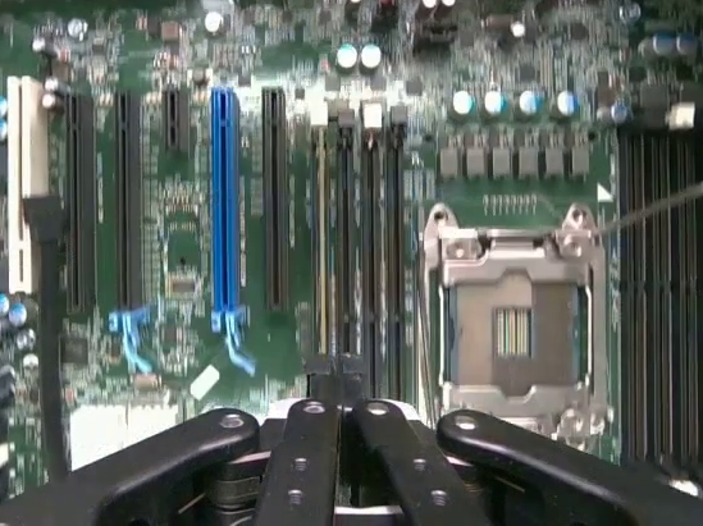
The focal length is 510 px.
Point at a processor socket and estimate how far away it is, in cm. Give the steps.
Position in the image: (512, 328)
Endpoints: (422, 325), (606, 327)
Apparent span = √((606 - 422)² + (327 - 325)²) = 184 px
True span ≈ 7.5 cm
Distance = focal length × true span / apparent span = 510 × 7.5 / 184 = 20.8 cm
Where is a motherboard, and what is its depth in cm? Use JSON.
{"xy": [298, 179], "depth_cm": 20.9}
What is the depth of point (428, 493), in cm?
7.7
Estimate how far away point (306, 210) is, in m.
0.209
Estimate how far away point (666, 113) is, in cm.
18.6
